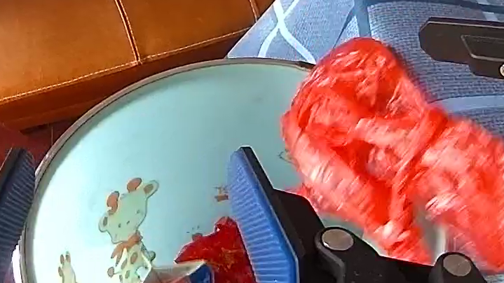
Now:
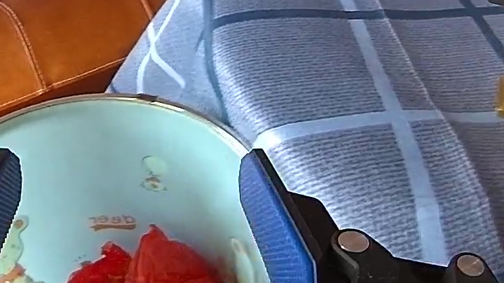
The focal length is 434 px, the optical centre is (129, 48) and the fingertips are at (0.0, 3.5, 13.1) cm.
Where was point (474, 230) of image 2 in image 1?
out of view
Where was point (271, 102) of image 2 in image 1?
[432, 78]
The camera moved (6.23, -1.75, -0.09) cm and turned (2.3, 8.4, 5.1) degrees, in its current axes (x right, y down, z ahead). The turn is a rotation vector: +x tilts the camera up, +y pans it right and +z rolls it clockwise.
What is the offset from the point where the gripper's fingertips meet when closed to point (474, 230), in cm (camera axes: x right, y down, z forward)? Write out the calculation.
Match in image 1: out of view, so can't triangulate
Depth by eye ≈ 11.8 cm
Right of the camera ≈ 13.6 cm
Down from the camera ≈ 7.2 cm
From the fingertips = (right, down, depth) − fingertips = (13.6, 7.2, 11.8) − (0.0, 3.5, 13.1) = (13.6, 3.7, -1.3) cm
Is that point where the fingertips would close? no
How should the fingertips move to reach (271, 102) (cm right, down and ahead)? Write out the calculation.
Match in image 1: (432, 78)
Lens distortion: too large to triangulate
Depth by eye ≈ 21.6 cm
Right of the camera ≈ 7.4 cm
Down from the camera ≈ 2.8 cm
From the fingertips = (right, down, depth) − fingertips = (7.4, 2.8, 21.6) − (0.0, 3.5, 13.1) = (7.4, -0.7, 8.5) cm
Is that point where the fingertips would close? no
